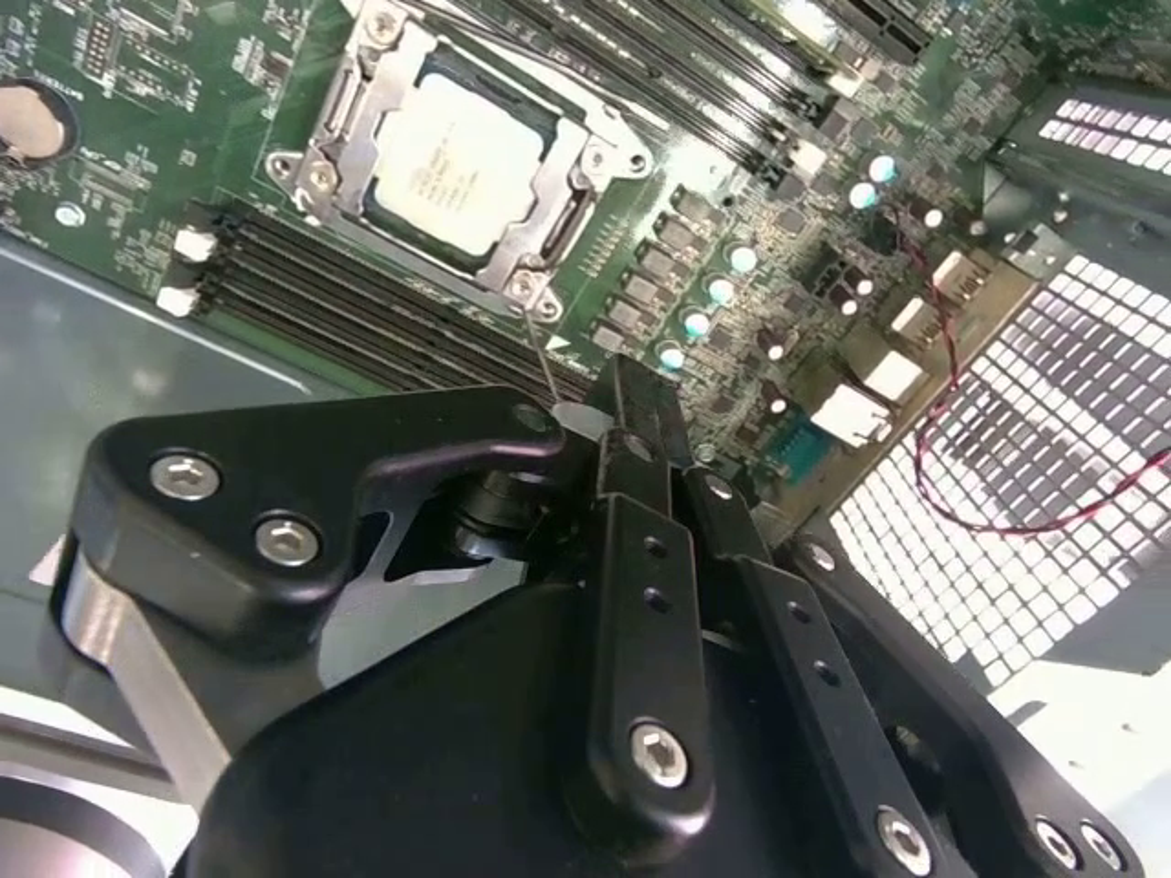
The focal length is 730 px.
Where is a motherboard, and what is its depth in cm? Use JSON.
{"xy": [405, 196], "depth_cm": 22.2}
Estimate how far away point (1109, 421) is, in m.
0.178
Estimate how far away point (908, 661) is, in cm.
9.9
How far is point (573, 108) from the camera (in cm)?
21.7
